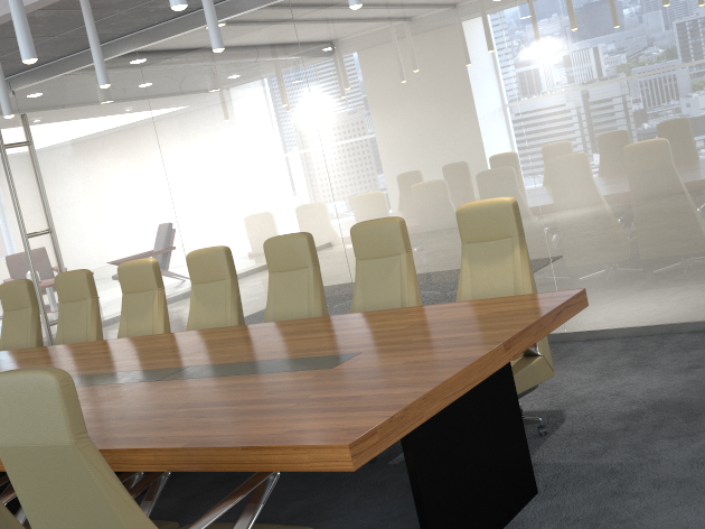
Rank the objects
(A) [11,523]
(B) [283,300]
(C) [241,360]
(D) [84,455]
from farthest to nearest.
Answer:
(B) [283,300] → (C) [241,360] → (A) [11,523] → (D) [84,455]

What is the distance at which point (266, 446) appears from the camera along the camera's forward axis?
374 centimetres

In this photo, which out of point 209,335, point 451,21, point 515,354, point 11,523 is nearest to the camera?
point 11,523

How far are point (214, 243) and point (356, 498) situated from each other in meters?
4.86

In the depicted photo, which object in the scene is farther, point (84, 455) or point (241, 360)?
point (241, 360)

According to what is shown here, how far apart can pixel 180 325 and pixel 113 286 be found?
1007mm

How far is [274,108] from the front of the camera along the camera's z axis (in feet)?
30.2

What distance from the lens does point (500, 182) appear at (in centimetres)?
808

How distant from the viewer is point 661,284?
750cm

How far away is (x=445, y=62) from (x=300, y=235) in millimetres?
2113

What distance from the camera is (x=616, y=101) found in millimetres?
7383

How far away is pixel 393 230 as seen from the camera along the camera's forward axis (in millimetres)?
6635

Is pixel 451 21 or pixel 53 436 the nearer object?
pixel 53 436

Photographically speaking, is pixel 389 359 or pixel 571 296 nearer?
pixel 389 359

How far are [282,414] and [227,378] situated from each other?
106 cm

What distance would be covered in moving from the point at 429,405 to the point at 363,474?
7.03ft

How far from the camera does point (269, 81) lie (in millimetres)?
9180

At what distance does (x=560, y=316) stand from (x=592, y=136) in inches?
114

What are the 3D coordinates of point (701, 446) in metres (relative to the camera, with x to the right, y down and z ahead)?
(1.82, 0.95, 5.15)

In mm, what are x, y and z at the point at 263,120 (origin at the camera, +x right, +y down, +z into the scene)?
(-834, -1351, 9319)

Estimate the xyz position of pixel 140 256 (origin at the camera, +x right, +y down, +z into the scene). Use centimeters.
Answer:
(-224, -9, 1064)

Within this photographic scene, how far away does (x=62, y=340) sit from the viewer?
342 inches

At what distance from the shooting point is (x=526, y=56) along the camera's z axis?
7.71m
